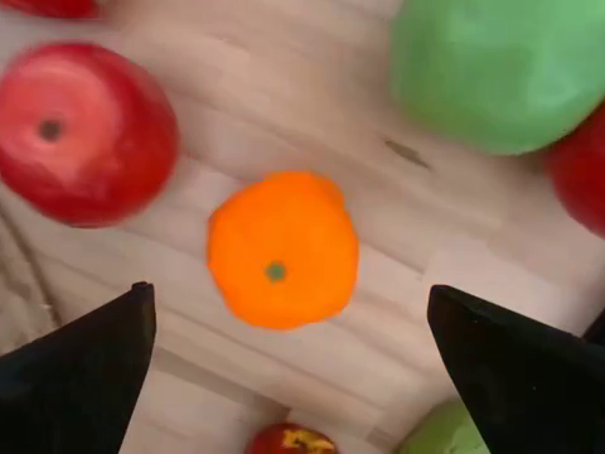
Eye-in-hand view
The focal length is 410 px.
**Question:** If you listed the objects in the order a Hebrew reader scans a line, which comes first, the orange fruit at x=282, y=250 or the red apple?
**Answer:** the orange fruit

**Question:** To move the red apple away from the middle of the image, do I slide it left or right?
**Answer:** left

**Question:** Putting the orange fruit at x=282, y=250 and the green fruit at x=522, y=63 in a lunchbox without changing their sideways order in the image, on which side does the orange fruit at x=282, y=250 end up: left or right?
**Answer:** left

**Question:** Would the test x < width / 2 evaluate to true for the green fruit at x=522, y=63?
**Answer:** no

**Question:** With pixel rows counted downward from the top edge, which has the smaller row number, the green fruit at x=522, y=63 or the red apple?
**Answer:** the green fruit

